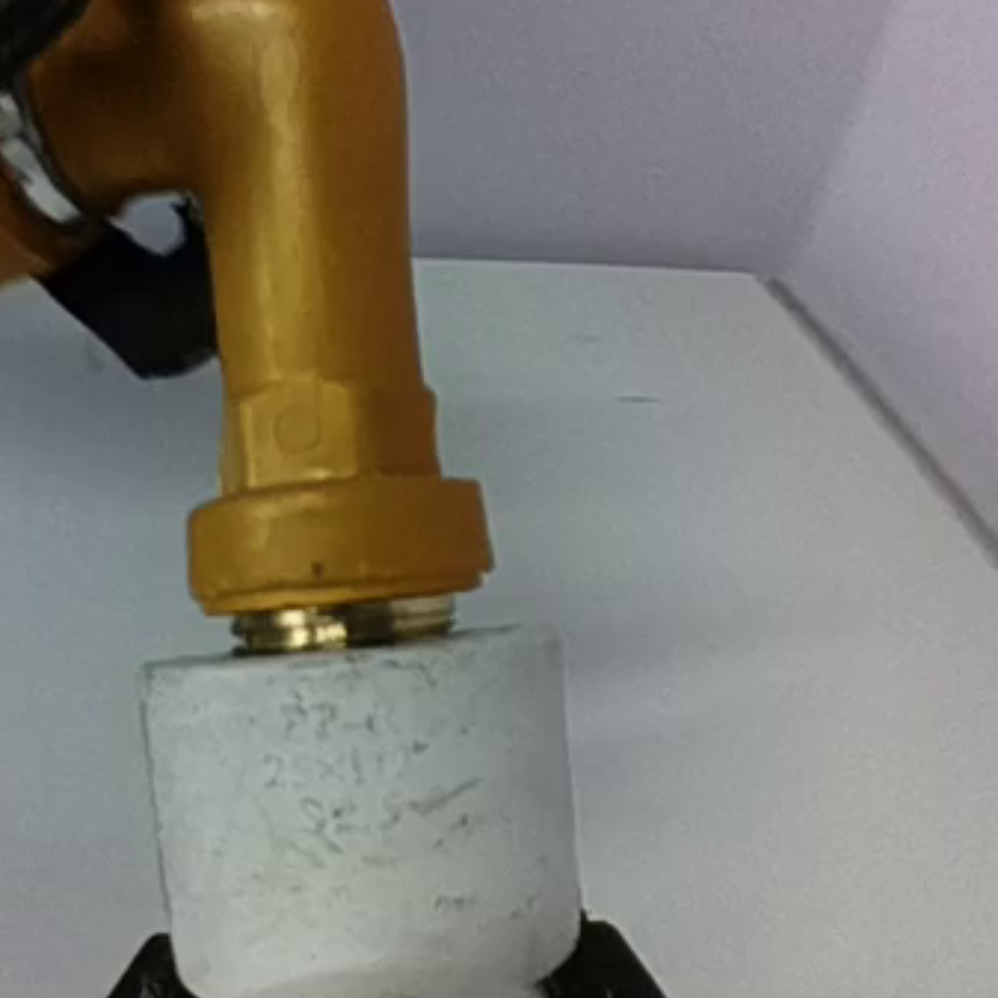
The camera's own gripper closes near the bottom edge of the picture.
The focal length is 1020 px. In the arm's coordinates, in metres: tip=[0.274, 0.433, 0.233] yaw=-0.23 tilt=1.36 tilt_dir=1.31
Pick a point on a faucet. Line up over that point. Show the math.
Faucet: pixel (297, 196)
Going straight down, the gripper lands at: (395, 973)
Gap right in the image: about -0.016 m
Gap up in the image: about 0.042 m
Image right, in the arm's axes = (cos(yaw), sin(yaw)) = (cos(-0.23), sin(-0.23)) = (0.974, -0.228)
Image up, in the arm's axes = (-sin(yaw), cos(yaw)) = (0.228, 0.974)
Move = gap right * image right + gap up * image up = -0.016 * (0.974, -0.228) + 0.042 * (0.228, 0.974) = (-0.006, 0.045) m
Goal = tip + move = (0.274, 0.433) + (-0.006, 0.045) = (0.268, 0.478) m
Length of the move = sqrt((-0.006)^2 + 0.045^2) = 0.045 m
Lined up already (within 0.02 m)? 0.045 >= 0.02, so no
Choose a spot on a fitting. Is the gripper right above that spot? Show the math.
Fitting: pixel (356, 836)
Going straight down, the gripper lands at: (395, 973)
Gap right in the image: about -0.007 m
Gap up in the image: about -0.001 m
Image right, in the arm's axes = (cos(yaw), sin(yaw)) = (cos(-0.23), sin(-0.23)) = (0.974, -0.228)
Image up, in the arm's axes = (-sin(yaw), cos(yaw)) = (0.228, 0.974)
Move = gap right * image right + gap up * image up = -0.007 * (0.974, -0.228) + (-0.001) * (0.228, 0.974) = (-0.007, 0.001) m
Goal = tip + move = (0.274, 0.433) + (-0.007, 0.001) = (0.267, 0.434) m
Length of the move = sqrt((-0.007)^2 + 0.001^2) = 0.007 m
Lined up (within 0.02 m)? 0.007 < 0.02, so yes
